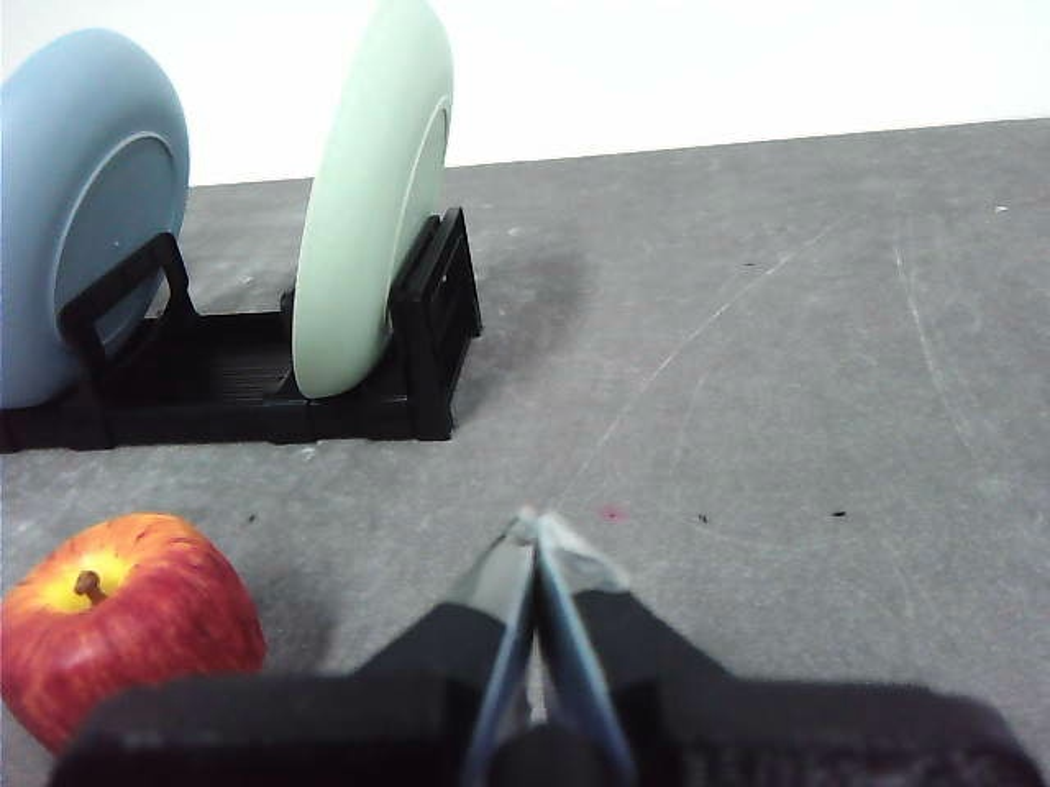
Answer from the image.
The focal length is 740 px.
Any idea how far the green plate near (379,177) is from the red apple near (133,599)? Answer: approx. 6.6 inches
